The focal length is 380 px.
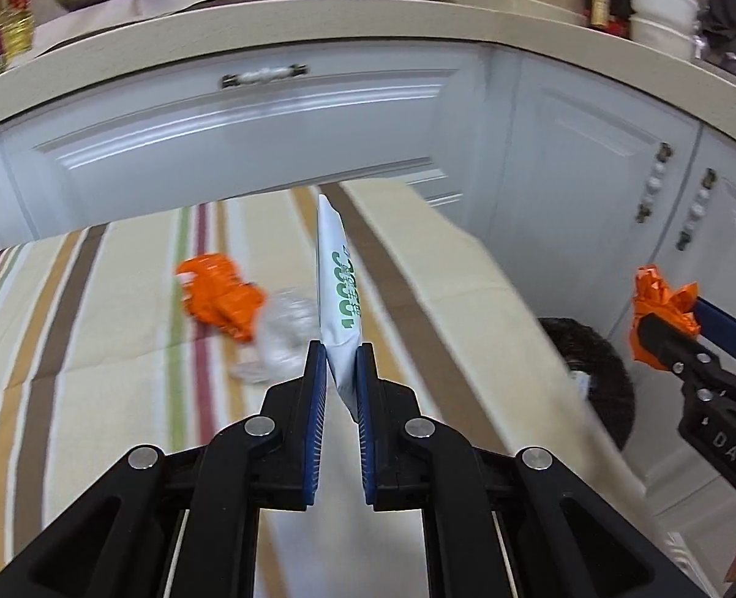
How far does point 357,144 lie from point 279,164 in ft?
0.43

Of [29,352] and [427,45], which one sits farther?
[427,45]

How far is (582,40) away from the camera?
37.0 centimetres

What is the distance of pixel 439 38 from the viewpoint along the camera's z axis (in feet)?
1.61

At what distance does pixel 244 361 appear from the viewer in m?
0.24

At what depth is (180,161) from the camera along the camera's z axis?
0.45 meters

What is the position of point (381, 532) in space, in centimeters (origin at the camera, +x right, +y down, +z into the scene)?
(0.9, 11.9, 16.5)

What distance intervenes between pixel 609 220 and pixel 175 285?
1.895 feet

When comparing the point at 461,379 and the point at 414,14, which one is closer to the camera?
the point at 461,379

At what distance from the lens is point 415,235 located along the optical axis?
0.35 metres

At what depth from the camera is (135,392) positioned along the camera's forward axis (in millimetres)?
213

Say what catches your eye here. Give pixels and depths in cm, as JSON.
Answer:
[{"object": "white wrapper", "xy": [338, 289], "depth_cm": 13.5}, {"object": "orange bag", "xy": [219, 299], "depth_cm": 23.1}]

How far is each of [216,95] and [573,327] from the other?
2.105ft

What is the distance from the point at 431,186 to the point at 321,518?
64.1 centimetres

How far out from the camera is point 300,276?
0.30 metres

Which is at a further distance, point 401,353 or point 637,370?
point 637,370

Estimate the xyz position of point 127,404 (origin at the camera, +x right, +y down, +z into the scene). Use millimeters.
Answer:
(-156, 74, 206)

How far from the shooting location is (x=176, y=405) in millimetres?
211
